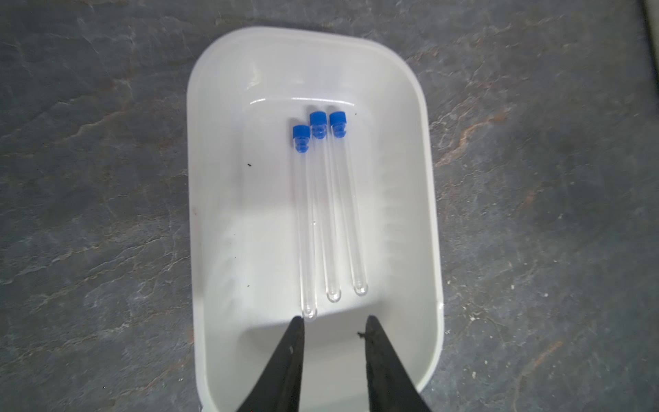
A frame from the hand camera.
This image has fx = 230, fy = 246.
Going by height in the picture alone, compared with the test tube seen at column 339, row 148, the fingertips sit lower.
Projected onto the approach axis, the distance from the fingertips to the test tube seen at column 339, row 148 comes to 6.0 inches.
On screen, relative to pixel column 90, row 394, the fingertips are higher.
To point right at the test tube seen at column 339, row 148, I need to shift 0.3 inches to the right and 1.2 inches up.
